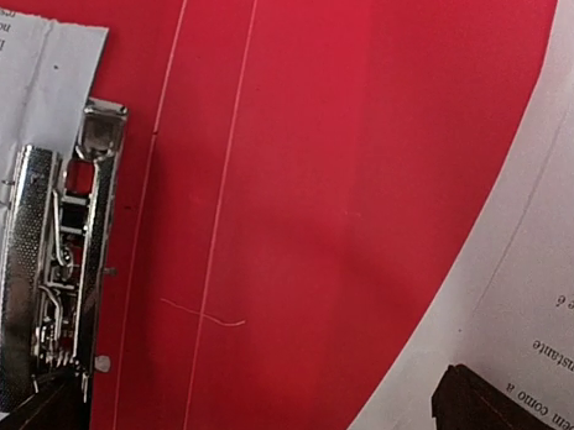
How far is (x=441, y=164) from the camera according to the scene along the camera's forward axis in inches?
4.55

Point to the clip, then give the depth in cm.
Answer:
[45,272], 9.0 cm

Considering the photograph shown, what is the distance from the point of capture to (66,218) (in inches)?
3.65

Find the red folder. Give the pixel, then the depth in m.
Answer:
[329, 136], 0.114 m

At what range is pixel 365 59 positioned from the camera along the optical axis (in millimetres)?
114

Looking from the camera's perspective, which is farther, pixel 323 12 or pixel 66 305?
pixel 323 12

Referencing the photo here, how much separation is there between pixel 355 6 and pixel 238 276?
0.09 meters

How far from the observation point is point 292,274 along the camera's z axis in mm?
115

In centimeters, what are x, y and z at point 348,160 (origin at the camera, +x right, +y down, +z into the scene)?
(1.7, -1.5, 11.5)

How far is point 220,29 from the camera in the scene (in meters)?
0.11

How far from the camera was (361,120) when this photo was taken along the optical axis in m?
0.12

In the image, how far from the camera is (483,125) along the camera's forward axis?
115mm

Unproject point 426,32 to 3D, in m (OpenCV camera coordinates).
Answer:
(0.043, -0.054, 0.114)

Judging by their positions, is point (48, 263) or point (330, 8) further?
point (330, 8)

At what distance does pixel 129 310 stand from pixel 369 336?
0.07 metres

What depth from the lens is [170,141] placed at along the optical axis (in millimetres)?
111

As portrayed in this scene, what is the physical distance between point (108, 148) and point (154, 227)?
0.084 ft

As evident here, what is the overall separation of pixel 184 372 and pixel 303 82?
0.09 metres
